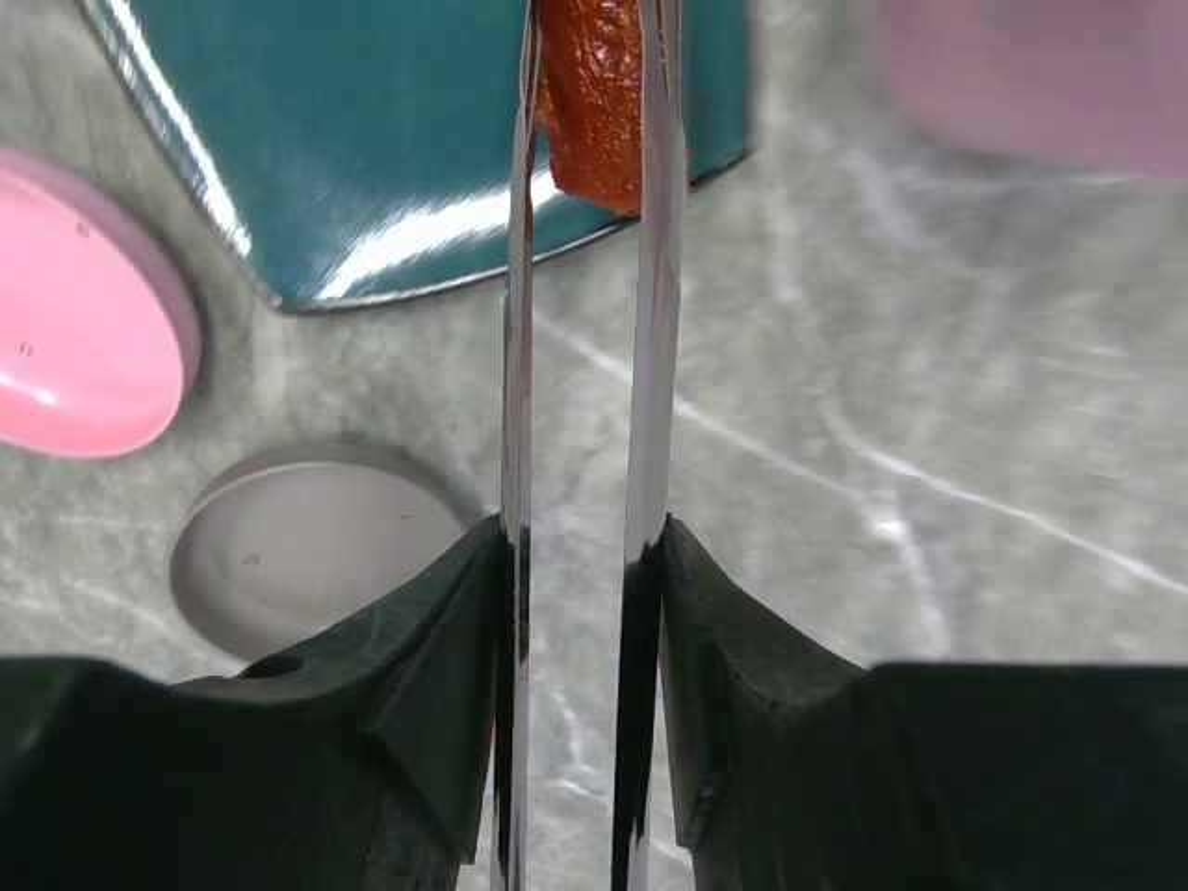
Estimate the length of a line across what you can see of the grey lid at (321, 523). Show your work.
Actual size ≈ 10.6 cm
Opposite edges: (177, 604), (420, 468)
Size in pixels = √((420 − 177)² + (604 − 468)²) = 278 px
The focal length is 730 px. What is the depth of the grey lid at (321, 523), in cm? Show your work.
Distance from the camera = focal length × actual size / size in pixels = 730 × 10.6 / 278 = 27.8 cm
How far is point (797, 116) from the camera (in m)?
0.24
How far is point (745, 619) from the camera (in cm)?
9.2
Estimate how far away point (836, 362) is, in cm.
28.2
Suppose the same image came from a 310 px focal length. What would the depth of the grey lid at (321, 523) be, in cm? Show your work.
Distance from the camera = focal length × actual size / size in pixels = 310 × 10.6 / 278 = 11.8 cm
